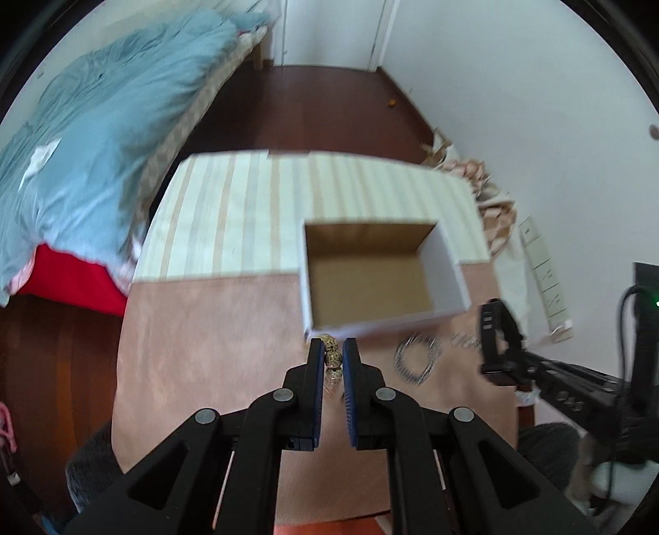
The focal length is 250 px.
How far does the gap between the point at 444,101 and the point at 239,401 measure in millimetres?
1555

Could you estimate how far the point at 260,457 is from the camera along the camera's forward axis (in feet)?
0.156

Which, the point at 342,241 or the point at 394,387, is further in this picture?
the point at 342,241

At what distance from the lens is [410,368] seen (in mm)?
289

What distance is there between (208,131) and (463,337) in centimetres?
145.8

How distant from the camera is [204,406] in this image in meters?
0.237

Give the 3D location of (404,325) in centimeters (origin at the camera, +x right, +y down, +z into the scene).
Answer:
(8.0, 5.1, 26.8)

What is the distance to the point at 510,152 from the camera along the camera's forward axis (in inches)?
27.77

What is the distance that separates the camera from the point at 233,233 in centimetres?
33.5

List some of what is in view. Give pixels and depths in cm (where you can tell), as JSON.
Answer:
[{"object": "tabletop", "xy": [214, 329], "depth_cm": 27.8}, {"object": "open white box", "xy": [370, 280], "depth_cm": 33.1}, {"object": "silver chain bracelet", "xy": [416, 358]}, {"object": "wooden bracelet", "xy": [333, 359]}]

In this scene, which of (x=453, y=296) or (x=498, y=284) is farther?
(x=498, y=284)

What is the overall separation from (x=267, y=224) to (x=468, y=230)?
1.124ft

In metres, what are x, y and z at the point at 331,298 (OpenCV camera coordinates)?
(0.000, 0.024, 0.311)

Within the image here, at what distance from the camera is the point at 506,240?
679 millimetres

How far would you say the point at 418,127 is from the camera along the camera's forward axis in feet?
4.417

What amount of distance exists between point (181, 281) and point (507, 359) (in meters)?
0.376

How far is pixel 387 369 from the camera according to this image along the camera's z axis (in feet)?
0.937
